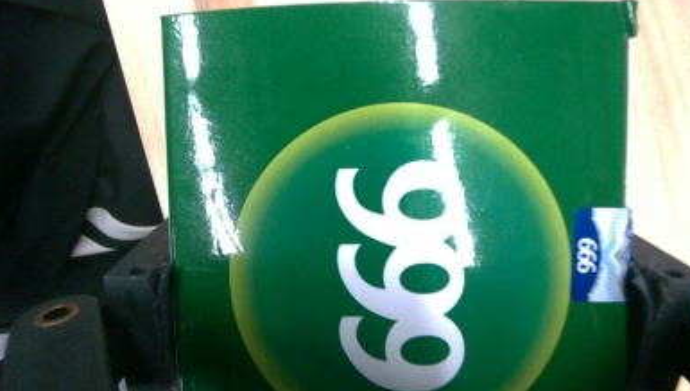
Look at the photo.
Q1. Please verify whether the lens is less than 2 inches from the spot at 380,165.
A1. No.

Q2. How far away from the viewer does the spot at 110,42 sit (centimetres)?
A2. 24.1 centimetres.

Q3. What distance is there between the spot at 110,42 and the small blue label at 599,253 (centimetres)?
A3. 28.0 centimetres.

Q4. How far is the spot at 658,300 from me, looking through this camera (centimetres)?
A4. 6.4 centimetres.

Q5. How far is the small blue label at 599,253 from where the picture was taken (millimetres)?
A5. 66 millimetres.

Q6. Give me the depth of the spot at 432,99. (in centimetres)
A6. 6.3 centimetres.

